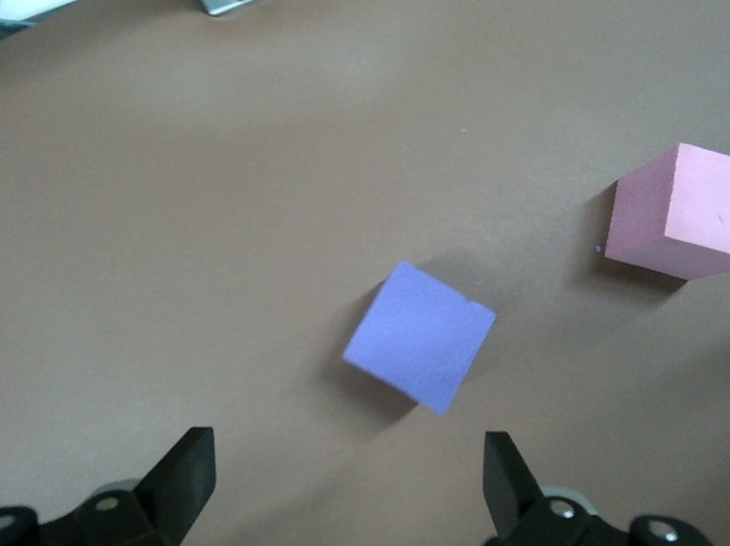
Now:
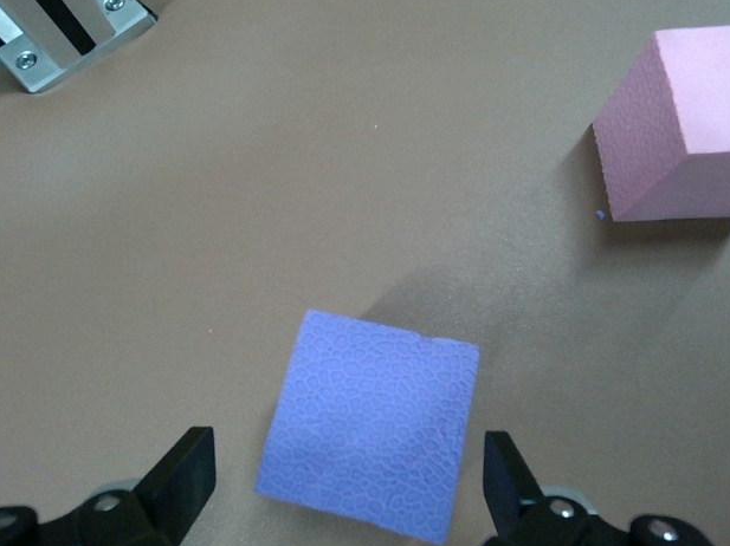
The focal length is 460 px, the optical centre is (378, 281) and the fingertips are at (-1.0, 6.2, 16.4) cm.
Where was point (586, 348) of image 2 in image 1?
[554, 335]
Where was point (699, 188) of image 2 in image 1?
[666, 256]
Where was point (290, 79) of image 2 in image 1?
[411, 69]
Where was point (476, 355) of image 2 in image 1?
[493, 319]
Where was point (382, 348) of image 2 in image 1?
[439, 298]
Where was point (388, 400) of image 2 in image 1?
[434, 329]
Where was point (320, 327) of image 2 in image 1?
[406, 274]
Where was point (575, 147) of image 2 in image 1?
[599, 193]
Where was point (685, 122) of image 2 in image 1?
[672, 214]
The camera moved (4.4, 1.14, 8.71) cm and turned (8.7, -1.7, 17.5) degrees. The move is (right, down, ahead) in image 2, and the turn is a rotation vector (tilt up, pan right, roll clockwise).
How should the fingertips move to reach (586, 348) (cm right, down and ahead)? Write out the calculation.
In image 1: (554, 335)
Lens distortion: small
With the camera's turn undone = (554, 335) rotated by (-8.7, 1.7, -17.5) degrees = (593, 347)
Shift in x = 593 - 586 = 7 px, too small to triangulate
Estimated depth: about 20.5 cm
Right of the camera = (x - centre x) * depth / focal length = (586 - 378) * 20.5 / 460 = 9.3 cm
Down from the camera = (y - centre y) * depth / focal length = (348 - 281) * 20.5 / 460 = 3.0 cm
Offset = (right, down, depth) - fingertips = (9.3, 3.0, 20.5) - (-1.0, 6.2, 16.4) = (10.3, -3.2, 4.1) cm
Between the fingers? no
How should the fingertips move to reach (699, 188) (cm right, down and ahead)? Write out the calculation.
In image 1: (666, 256)
Lens distortion: small
With the camera's turn undone = (666, 256) rotated by (-8.7, 1.7, -17.5) degrees = (671, 237)
Shift in y = 237 - 188 = 49 px
Pixels from centre = 237 - 281 = -44 px
Depth = (focal length * move down - pixels from centre * move ahead) / shift = (460 * 1.14 - (-44) * 8.71) / 49 = (524.4 - (-383.24)) / 49 = 907.64 / 49 = 18.5 cm
Right of the camera: about 13.1 cm
Down from the camera: about -3.8 cm
Offset = (right, down, depth) - fingertips = (13.1, -3.8, 18.5) - (-1.0, 6.2, 16.4) = (14.1, -10.0, 2.1) cm
Between the fingers? no
